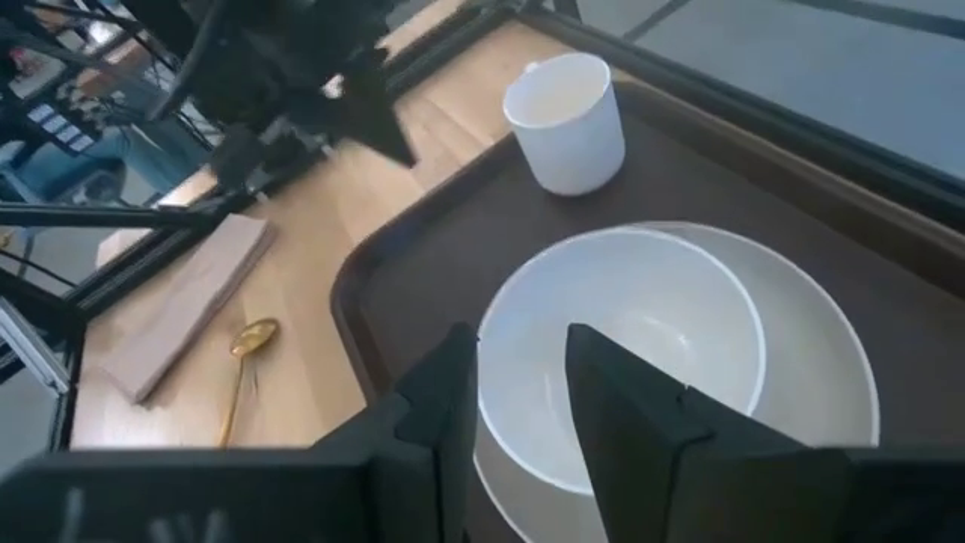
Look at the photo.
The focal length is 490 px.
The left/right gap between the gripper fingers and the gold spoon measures 23.4 cm to the left.
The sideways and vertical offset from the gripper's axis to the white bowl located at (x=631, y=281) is 8.5 cm to the right and 5.9 cm down.
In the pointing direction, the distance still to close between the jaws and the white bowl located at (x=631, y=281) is 18.9 cm.
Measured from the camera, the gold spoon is 48.4 cm away.
